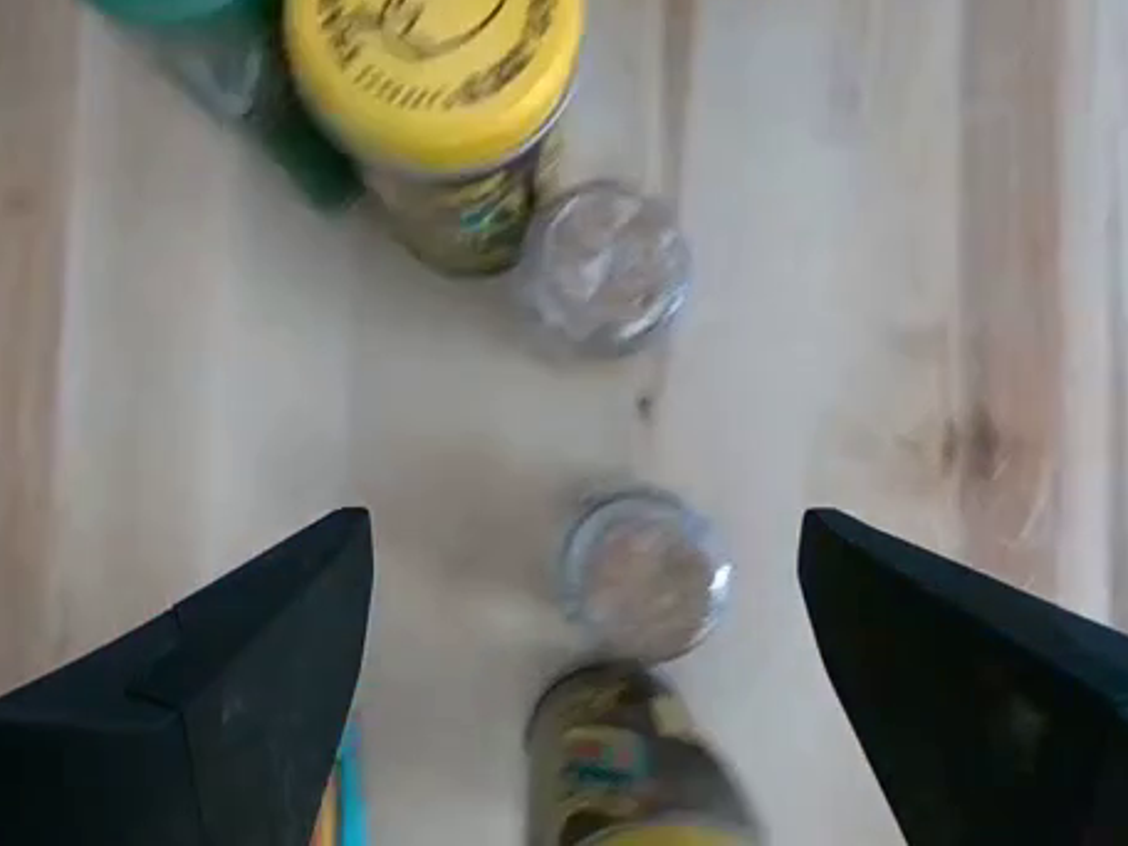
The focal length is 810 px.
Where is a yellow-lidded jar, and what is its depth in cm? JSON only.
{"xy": [431, 38], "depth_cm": 12.7}
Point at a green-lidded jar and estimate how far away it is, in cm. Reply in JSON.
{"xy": [194, 3], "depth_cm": 13.2}
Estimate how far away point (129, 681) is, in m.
0.061
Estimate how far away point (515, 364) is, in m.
0.237
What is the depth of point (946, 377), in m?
0.234
